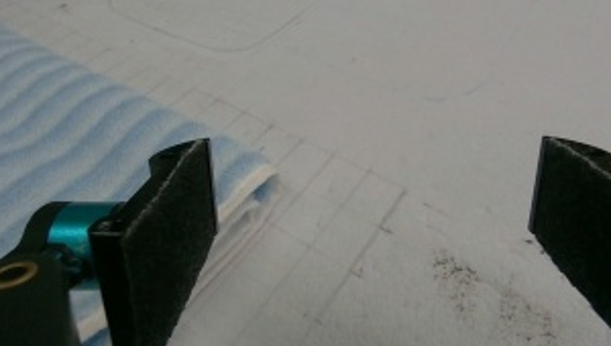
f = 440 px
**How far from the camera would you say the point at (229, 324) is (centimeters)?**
About 16.6 cm from the camera.

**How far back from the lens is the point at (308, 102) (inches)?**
That's 9.6 in.

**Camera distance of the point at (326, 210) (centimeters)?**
The point at (326, 210) sits about 19.5 cm away.

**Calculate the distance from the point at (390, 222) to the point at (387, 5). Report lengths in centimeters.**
Roughly 18.3 cm.

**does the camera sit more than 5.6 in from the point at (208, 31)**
Yes

